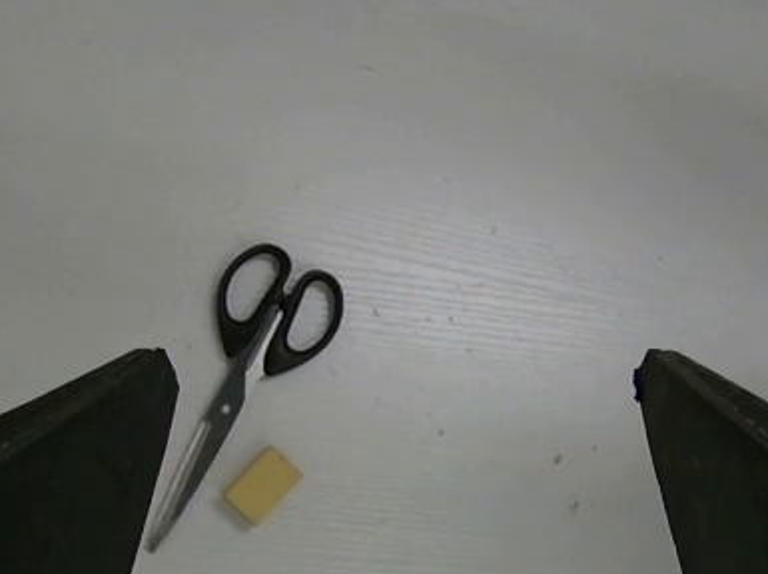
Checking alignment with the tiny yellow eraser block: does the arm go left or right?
left
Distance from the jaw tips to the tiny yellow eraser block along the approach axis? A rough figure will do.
approx. 8 cm
